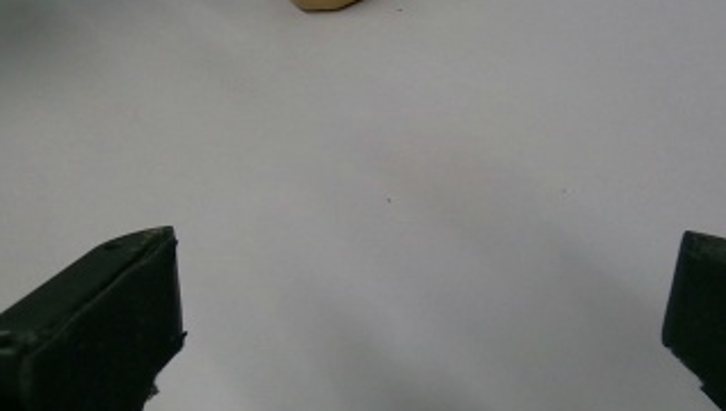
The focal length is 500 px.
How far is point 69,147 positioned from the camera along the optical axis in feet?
0.794

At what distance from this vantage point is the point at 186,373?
0.165 m

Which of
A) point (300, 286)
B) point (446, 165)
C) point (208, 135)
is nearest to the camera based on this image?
point (300, 286)

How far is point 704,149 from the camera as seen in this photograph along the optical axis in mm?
183

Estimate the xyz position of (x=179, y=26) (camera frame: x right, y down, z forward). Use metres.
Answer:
(-0.107, -0.105, 0.291)

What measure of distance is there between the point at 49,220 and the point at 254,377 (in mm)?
125

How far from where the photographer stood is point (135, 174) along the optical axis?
0.224 meters

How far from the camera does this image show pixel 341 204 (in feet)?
0.645

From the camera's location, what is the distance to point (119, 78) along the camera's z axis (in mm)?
269

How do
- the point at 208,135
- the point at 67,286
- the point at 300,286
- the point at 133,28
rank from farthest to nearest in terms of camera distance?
1. the point at 133,28
2. the point at 208,135
3. the point at 300,286
4. the point at 67,286

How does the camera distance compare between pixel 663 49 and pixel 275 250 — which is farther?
pixel 663 49

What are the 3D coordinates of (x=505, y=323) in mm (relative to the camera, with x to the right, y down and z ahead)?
(46, 38, 158)

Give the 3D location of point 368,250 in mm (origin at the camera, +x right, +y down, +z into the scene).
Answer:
(2, 16, 182)

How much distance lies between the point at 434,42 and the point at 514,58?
4.1 cm

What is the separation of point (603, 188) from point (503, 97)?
61mm

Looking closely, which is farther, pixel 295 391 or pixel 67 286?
pixel 295 391

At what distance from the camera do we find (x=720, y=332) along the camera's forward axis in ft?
0.235

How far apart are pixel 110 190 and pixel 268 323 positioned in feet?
0.342

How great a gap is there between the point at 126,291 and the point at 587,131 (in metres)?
0.183

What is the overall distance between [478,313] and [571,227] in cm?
4.7

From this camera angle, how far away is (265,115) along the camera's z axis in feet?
0.766

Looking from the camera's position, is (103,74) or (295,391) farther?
(103,74)

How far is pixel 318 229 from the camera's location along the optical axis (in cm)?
19.1
